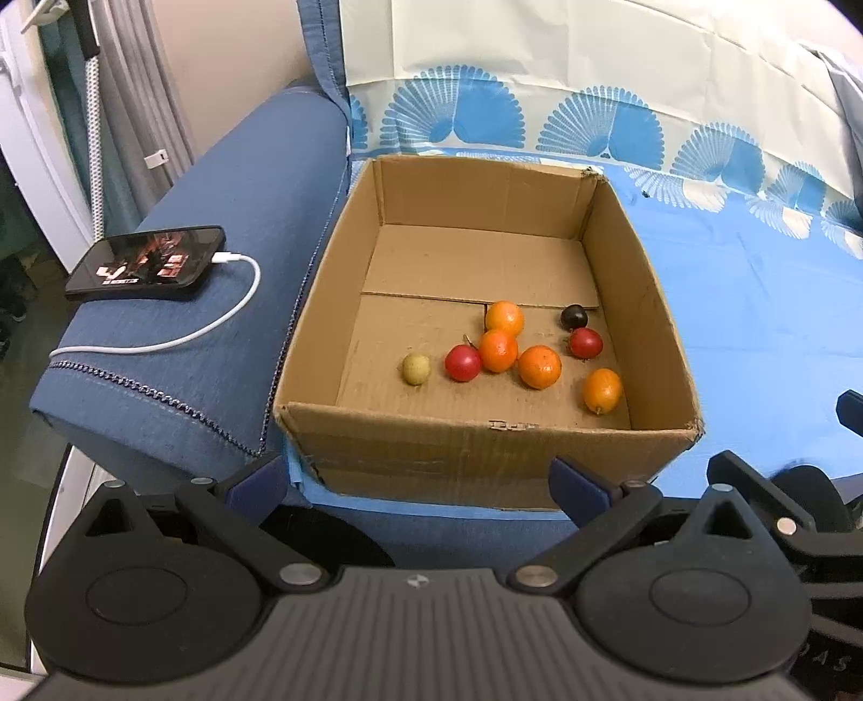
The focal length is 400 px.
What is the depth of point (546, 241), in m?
0.485
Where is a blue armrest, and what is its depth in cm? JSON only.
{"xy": [205, 301], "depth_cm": 27.0}
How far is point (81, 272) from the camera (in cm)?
26.1
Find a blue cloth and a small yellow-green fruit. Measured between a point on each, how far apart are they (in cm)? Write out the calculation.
Blue cloth: at (755, 301), depth ≈ 44.9 cm
Small yellow-green fruit: at (415, 368), depth ≈ 35.5 cm
Gap across the image ≈ 52.4 cm
Depth gap = 44.9 − 35.5 = 9.4 cm
Distance = √(gap across the image² + depth gap²) = √(52.4² + 9.4²) = 53.2 cm
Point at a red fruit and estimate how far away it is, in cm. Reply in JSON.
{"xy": [463, 363], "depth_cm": 34.8}
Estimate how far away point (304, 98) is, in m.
0.571
